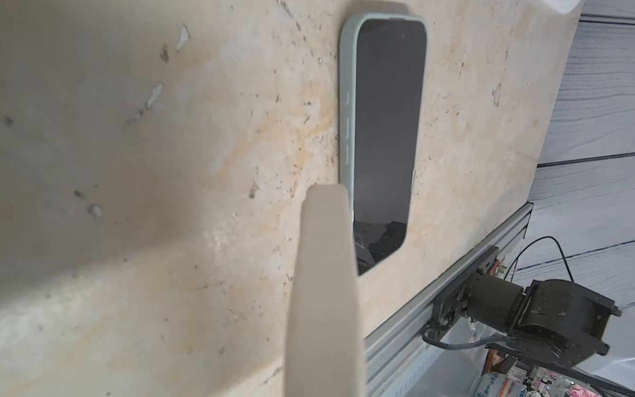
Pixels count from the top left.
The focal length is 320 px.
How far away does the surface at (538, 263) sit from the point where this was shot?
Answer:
0.636 meters
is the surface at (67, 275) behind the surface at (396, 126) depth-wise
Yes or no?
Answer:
no
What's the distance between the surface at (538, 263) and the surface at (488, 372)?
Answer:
0.272 meters
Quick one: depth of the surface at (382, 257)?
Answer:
0.242 meters
